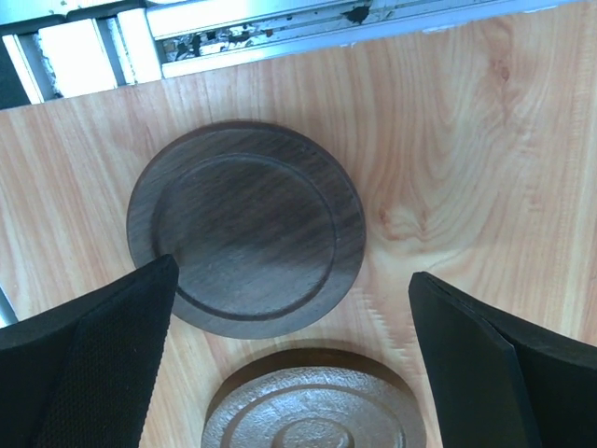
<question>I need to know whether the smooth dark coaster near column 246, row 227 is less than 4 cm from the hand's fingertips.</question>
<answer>Yep</answer>
